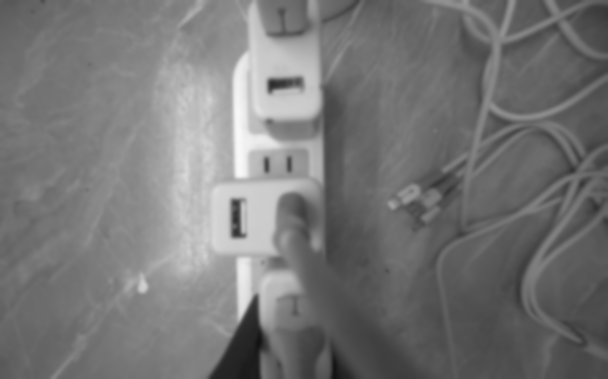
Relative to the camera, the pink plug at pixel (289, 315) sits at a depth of 0.064m.
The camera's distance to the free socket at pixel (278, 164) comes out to 0.112m.
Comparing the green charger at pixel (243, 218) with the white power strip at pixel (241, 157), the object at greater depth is the white power strip.
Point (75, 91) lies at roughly 0.149m from the camera.
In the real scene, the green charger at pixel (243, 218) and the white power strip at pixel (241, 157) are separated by 0.049m, point to point.
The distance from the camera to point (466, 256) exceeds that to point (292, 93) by 0.074m.
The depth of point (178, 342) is 0.151m.
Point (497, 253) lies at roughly 0.146m from the camera.
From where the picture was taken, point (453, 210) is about 0.146m away.
